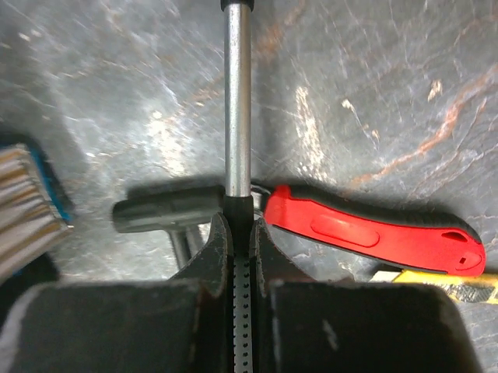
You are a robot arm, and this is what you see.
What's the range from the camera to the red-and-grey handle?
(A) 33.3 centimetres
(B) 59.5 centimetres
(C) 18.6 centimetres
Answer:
C
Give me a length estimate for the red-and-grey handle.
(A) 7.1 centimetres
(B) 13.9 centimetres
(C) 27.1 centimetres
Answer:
B
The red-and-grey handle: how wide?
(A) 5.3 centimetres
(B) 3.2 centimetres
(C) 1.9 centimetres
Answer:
B
